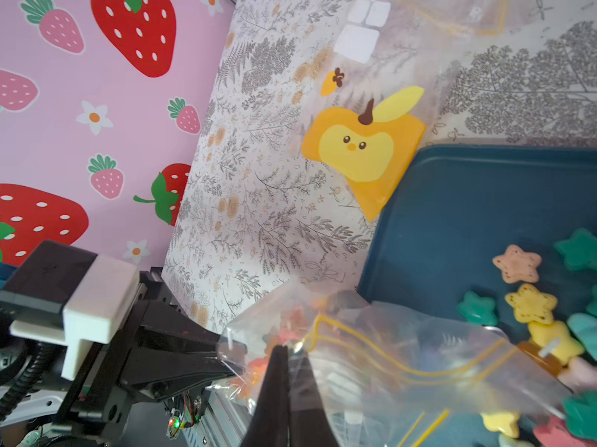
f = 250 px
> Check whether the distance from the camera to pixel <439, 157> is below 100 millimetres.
No.
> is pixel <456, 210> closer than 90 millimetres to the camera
No.
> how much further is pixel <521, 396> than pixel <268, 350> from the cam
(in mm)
About 36 millimetres.
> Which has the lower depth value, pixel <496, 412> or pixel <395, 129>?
Pixel <496, 412>.
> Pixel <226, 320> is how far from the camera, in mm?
About 419 millimetres.
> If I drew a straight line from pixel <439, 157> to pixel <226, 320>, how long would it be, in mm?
About 375 millimetres.
